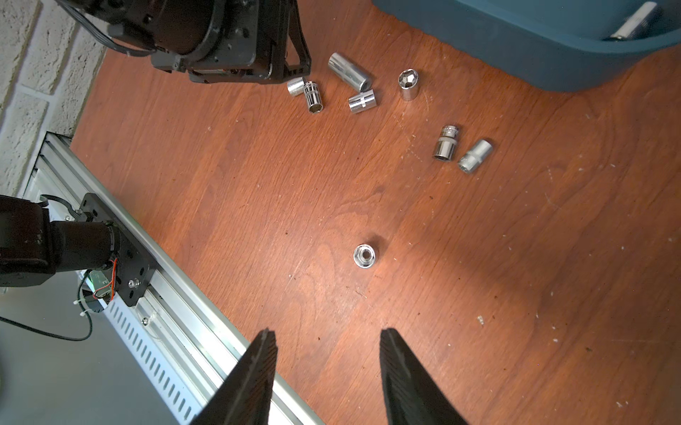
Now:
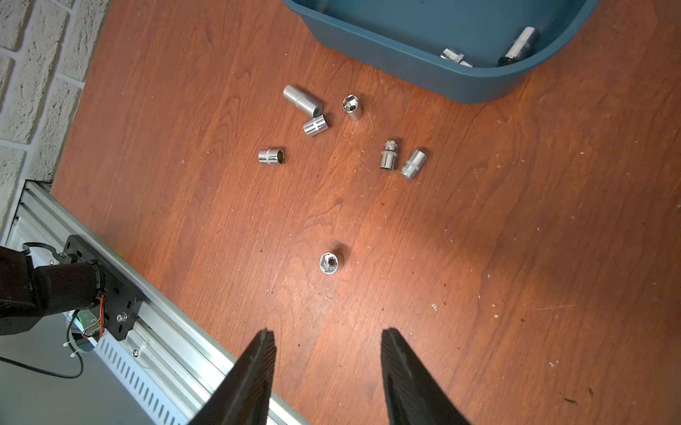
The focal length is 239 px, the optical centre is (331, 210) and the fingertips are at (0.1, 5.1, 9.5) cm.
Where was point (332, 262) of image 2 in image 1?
[367, 255]
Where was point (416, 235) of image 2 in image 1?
[468, 237]
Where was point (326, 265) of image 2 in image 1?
[360, 258]
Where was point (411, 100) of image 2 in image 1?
[478, 83]
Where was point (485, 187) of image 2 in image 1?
[560, 192]
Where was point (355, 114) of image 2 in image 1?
[410, 93]
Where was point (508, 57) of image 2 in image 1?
[616, 37]
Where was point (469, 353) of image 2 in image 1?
[517, 376]
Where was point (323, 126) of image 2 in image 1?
[371, 103]
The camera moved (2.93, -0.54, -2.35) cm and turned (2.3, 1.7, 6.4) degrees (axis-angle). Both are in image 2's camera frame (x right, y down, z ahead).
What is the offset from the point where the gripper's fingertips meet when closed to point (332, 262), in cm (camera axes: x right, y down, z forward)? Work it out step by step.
Match in image 1: (367, 255)
Lens distortion: small
Without the rotation = (367, 255) rotated by (-2.3, -1.7, -6.4) degrees = (365, 261)
Disparity in x = 365 − 332 = 33 px
Pixels from centre = 365 − 331 = 34 px
Depth = (focal length × move right − pixels from centre × move ahead) / disparity = (239 × 2.93 − 34 × (-2.35)) / 33 = (700.27 − (-79.9)) / 33 = 780.17 / 33 = 23.6 cm
Right of the camera ≈ 0.1 cm
Down from the camera ≈ 4.8 cm
From the fingertips = (right, down, depth) − fingertips = (0.1, 4.8, 23.6) − (0.1, 5.1, 9.5) = (0.0, -0.3, 14.1) cm
If I closed now, would that point be between the fingertips? no
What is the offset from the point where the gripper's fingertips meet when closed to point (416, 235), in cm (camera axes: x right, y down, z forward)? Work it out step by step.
Match in image 1: (468, 237)
Lens distortion: small
Without the rotation = (468, 237) rotated by (-2.3, -1.7, -6.4) degrees = (462, 231)
Disparity in x = 462 − 416 = 46 px
Pixels from centre = 462 − 331 = 131 px
Depth = (focal length × move right − pixels from centre × move ahead) / disparity = (239 × 2.93 − 131 × (-2.35)) / 46 = (700.27 − (-307.85)) / 46 = 1008.12 / 46 = 21.9 cm
Right of the camera = (x − centre x) × depth / focal length = (416 − 331) × 21.9 / 239 = 7.8 cm
Down from the camera = (y − centre y) × depth / focal length = (235 − 210) × 21.9 / 239 = 2.3 cm
From the fingertips = (right, down, depth) − fingertips = (7.8, 2.3, 21.9) − (0.1, 5.1, 9.5) = (7.7, -2.8, 12.4) cm
If I closed now, would that point be between the fingertips? no
